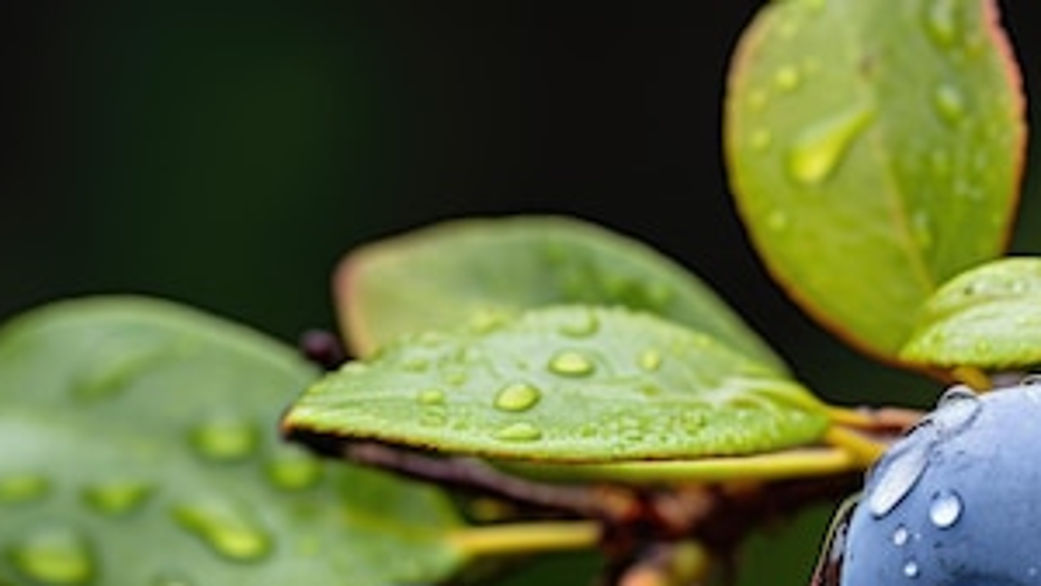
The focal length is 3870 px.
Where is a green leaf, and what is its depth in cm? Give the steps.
Position in the image: (563, 390)
Endpoints: (314, 390), (827, 410)
Size in the image = sqrt((827 - 314)**2 + (410 - 390)**2) = 513 px
Real size ~ 1.5 cm
Depth = focal length * real size / size in the image = 3870 * 1.5 / 513 = 11.3 cm
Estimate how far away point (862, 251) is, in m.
0.134
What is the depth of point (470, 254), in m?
0.150
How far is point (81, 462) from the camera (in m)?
0.141
